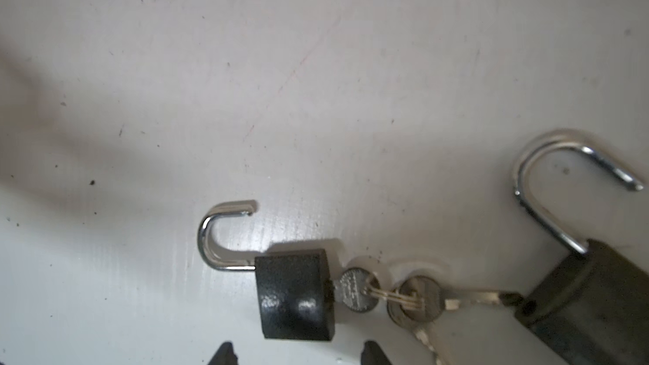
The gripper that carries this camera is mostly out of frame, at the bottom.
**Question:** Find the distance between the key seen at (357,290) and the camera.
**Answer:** Approx. 0.114 metres

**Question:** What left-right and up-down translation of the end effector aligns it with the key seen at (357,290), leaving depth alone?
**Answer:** 0.024 metres to the right, then 0.004 metres up

